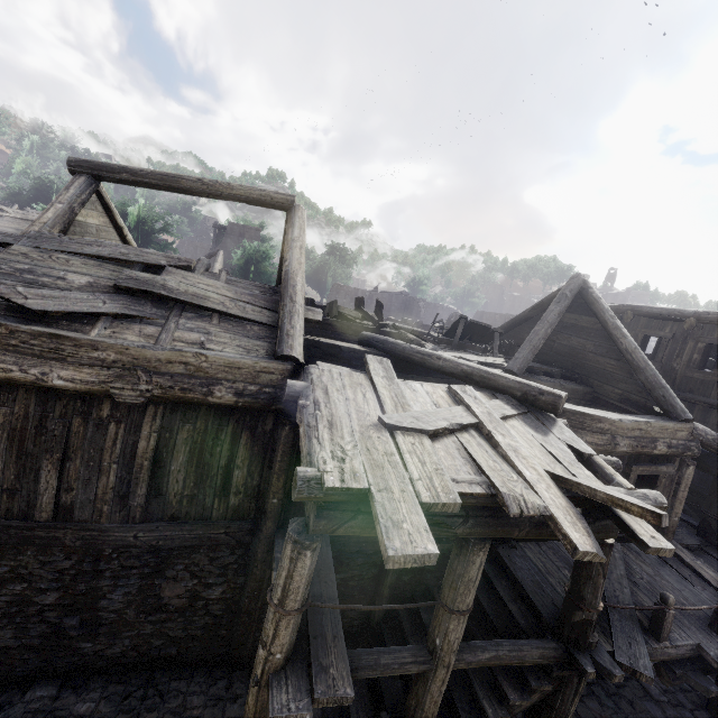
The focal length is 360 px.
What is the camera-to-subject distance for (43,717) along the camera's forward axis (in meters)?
5.56

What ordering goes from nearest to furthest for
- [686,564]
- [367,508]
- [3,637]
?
[367,508] < [3,637] < [686,564]

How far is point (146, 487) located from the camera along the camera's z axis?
5570mm

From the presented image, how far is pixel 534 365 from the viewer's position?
11.3m

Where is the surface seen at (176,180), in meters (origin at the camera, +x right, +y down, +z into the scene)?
(-4.31, -4.23, 8.48)

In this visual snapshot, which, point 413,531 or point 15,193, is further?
point 15,193

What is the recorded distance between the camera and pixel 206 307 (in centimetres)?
617

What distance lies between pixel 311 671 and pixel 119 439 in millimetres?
4134

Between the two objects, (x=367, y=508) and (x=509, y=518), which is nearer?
(x=367, y=508)

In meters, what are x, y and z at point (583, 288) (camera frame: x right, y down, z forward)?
(7.12, -2.22, 11.37)

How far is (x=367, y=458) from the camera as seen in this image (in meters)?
4.12

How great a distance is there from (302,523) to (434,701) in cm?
333

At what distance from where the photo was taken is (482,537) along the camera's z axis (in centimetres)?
466

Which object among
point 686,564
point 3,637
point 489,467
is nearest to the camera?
point 489,467

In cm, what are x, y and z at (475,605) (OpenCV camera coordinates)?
(221, 469, 683)

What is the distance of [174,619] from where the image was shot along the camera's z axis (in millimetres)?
6266

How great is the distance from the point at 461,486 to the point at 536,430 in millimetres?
2547

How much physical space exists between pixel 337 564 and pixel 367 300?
42930 millimetres

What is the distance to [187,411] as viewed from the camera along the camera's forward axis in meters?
5.60

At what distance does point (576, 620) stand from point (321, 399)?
511 centimetres

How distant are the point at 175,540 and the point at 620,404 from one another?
1099cm

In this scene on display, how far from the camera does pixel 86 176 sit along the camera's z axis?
8125 millimetres

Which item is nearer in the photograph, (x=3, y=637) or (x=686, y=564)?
(x=3, y=637)
